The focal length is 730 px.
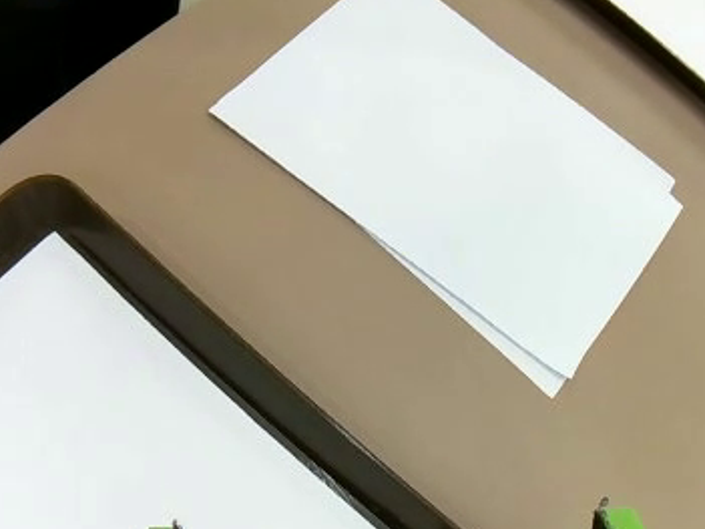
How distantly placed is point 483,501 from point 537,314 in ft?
0.43

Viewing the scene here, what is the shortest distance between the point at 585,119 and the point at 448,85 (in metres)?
0.12

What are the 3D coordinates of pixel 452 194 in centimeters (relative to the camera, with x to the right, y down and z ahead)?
(6.8, -4.8, 49.3)

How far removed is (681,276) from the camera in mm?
513

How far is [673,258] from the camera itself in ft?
1.70

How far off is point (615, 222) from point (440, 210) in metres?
0.14

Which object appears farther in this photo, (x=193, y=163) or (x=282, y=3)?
(x=282, y=3)

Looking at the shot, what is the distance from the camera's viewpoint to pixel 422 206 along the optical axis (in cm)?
48.3

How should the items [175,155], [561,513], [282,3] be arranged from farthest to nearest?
[282,3], [175,155], [561,513]

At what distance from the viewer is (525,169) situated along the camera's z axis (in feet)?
1.70

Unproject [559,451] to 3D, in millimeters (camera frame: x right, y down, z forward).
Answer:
(130, 116, 433)

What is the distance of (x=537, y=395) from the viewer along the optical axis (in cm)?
44.5

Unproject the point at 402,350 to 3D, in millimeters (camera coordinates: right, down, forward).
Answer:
(30, 52, 437)

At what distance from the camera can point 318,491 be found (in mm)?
386

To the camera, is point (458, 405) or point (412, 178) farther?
point (412, 178)

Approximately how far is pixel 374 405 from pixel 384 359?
2.9 cm

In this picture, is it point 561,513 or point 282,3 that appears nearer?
point 561,513

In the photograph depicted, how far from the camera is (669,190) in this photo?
546 mm

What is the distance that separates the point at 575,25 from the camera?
600 mm

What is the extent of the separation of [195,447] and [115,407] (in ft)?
0.16

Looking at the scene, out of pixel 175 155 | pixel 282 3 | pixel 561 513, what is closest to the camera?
pixel 561 513

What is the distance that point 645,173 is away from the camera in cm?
54.6

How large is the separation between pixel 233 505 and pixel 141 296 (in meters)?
0.13
